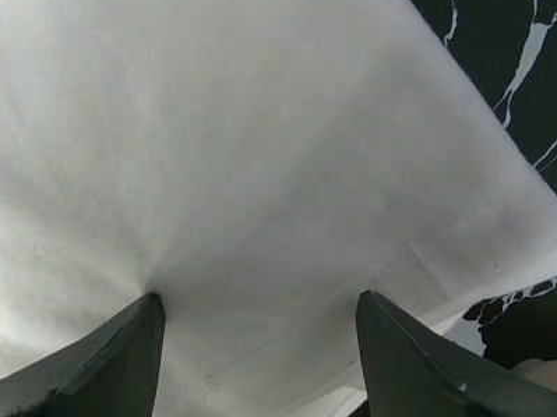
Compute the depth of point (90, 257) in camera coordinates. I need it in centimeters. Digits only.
13.2
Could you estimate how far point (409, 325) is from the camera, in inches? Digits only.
4.4
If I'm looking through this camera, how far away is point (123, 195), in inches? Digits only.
5.0
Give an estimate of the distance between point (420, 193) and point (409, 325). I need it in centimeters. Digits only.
4.2
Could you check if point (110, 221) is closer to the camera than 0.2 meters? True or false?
True.
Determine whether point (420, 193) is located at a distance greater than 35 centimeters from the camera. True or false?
False.
